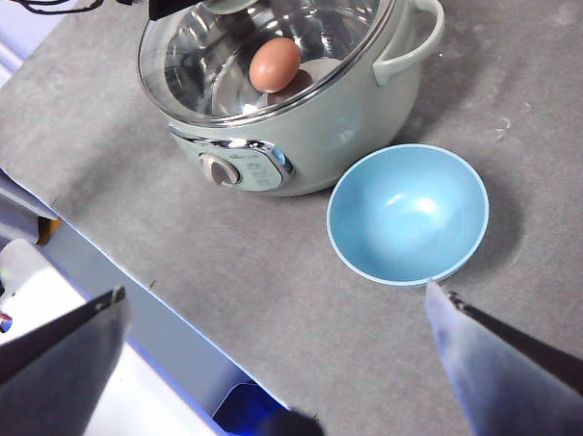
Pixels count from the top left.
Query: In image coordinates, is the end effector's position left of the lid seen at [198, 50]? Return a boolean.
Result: False
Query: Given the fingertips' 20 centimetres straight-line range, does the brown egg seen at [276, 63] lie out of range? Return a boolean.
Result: True
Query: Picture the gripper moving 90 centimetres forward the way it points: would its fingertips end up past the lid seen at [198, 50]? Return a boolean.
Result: True
